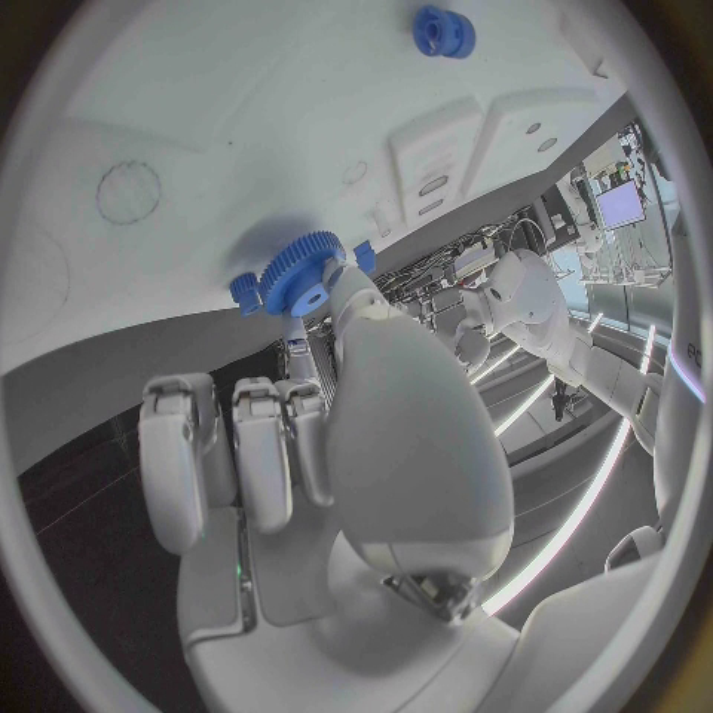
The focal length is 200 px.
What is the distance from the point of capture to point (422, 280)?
22.67 inches

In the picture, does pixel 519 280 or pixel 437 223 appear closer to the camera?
pixel 519 280

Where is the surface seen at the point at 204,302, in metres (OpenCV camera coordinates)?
(-0.112, -0.033, 0.128)

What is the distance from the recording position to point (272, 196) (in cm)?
8.0

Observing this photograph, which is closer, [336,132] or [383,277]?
[336,132]

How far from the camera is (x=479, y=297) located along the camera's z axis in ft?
0.807

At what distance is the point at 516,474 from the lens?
2192 mm

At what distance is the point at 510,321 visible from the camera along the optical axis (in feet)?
0.730

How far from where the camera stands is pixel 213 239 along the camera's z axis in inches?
3.18

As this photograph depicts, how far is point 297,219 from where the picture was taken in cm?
10.8

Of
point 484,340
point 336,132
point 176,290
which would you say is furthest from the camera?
point 484,340

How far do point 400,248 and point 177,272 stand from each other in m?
0.307

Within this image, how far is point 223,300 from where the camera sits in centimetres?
14.7

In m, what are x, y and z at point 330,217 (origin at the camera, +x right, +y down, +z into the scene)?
(-0.013, -0.076, 0.124)

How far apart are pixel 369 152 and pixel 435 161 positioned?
0.044 metres

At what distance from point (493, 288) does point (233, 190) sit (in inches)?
10.64

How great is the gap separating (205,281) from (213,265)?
0.054ft

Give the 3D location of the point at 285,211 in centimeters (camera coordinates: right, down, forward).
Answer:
(-3.5, -6.4, 9.6)

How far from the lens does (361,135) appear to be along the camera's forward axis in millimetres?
68

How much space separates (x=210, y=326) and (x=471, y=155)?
26.6cm

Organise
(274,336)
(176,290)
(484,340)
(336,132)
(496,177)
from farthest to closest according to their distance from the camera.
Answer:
(274,336), (484,340), (496,177), (176,290), (336,132)

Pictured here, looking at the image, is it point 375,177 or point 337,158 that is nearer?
point 337,158

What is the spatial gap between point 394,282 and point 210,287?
1.669ft
